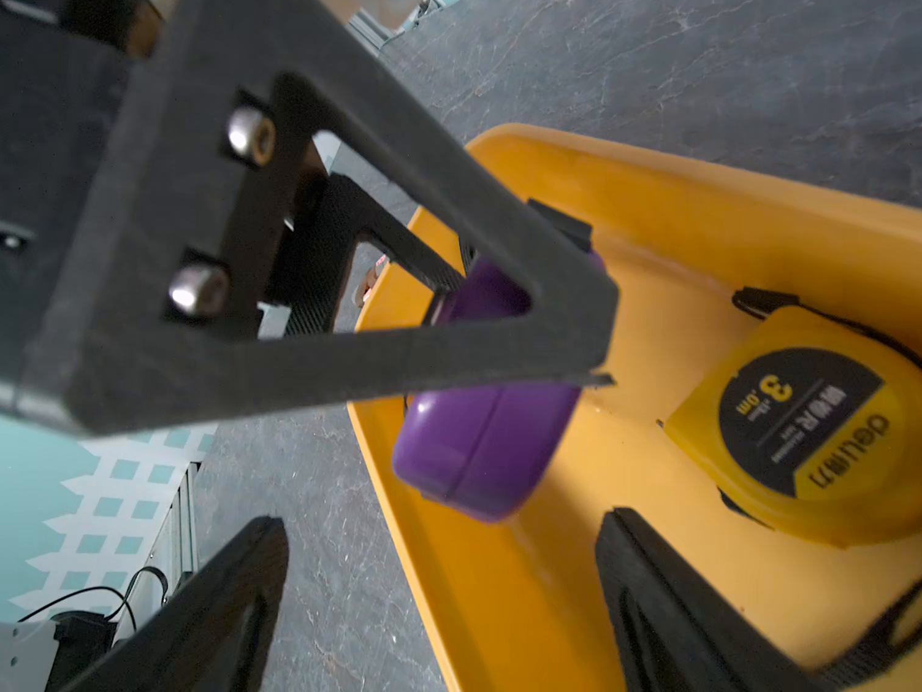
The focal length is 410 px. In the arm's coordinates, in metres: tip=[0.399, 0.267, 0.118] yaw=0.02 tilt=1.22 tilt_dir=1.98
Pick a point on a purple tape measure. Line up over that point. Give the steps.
Purple tape measure: pixel (480, 437)
Spot straight below the gripper: (644, 571)
Gap right in the picture ≈ 0.022 m (measured in the arm's xy plane; from this camera angle, the point appears left of the landing spot)
Gap up in the picture ≈ 0.017 m
Picture right, in the arm's axes = (cos(yaw), sin(yaw)) = (cos(0.02), sin(0.02)) = (1.000, 0.020)
Picture up, in the arm's axes = (-sin(yaw), cos(yaw)) = (-0.020, 1.000)
Move = gap right × picture right + gap up × picture up = 0.022 × (1.000, 0.020) + 0.017 × (-0.020, 1.000) = (0.022, 0.017) m
Goal = tip + move = (0.399, 0.267) + (0.022, 0.017) = (0.421, 0.284) m
Length of the move = √(0.022² + 0.017²) = 0.028 m
Already lined up (within 0.02 m)? 0.028 ≥ 0.02, so no
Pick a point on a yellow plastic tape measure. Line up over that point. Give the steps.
Yellow plastic tape measure: pixel (815, 424)
Spot straight below the gripper: (644, 571)
Gap right in the picture ≈ 0.069 m
Gap up in the picture ≈ 0.030 m
Picture right, in the arm's axes = (cos(yaw), sin(yaw)) = (cos(0.02), sin(0.02)) = (1.000, 0.020)
Picture up, in the arm's axes = (-sin(yaw), cos(yaw)) = (-0.020, 1.000)
Move = gap right × picture right + gap up × picture up = 0.069 × (1.000, 0.020) + 0.030 × (-0.020, 1.000) = (0.068, 0.031) m
Goal = tip + move = (0.399, 0.267) + (0.068, 0.031) = (0.467, 0.298) m
Length of the move = √(0.068² + 0.031²) = 0.075 m
Already lined up (within 0.02 m)? 0.075 ≥ 0.02, so no
